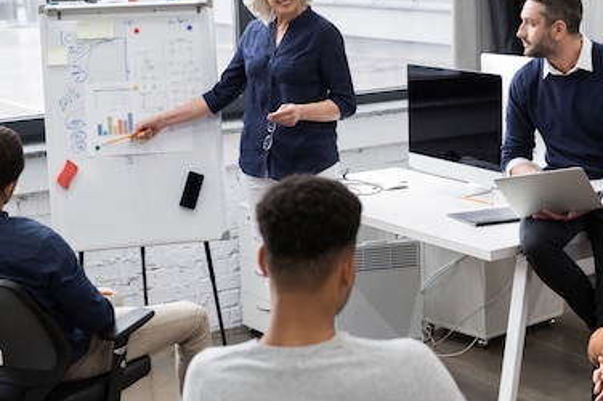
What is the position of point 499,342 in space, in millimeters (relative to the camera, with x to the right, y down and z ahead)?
(766, 549, 4547)

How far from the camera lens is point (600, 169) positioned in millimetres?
3725

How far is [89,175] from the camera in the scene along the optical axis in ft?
13.2

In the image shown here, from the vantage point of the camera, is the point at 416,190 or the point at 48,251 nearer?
the point at 48,251

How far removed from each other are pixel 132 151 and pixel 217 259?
0.87 m

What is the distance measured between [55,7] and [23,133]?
65cm

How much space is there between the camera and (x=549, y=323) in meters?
4.72

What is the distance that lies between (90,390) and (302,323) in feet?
4.67

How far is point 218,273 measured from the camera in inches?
189

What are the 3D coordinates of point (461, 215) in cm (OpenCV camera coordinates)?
(51, 5, 373)

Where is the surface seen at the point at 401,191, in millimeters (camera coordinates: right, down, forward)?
(353, -31, 4145)

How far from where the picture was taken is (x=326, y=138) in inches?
160

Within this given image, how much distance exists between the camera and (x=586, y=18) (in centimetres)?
531

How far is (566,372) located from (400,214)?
0.93 meters

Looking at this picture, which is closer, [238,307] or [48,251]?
[48,251]

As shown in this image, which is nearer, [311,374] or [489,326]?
[311,374]

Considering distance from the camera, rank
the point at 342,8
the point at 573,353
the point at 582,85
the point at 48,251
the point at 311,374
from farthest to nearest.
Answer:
1. the point at 342,8
2. the point at 573,353
3. the point at 582,85
4. the point at 48,251
5. the point at 311,374

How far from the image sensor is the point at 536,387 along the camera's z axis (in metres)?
4.06

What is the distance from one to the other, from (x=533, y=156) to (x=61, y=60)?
5.38ft

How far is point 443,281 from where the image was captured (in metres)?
4.58

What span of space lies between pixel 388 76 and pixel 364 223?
1.67 m

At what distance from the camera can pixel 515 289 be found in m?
3.51

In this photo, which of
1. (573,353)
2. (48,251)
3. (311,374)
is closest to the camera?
(311,374)
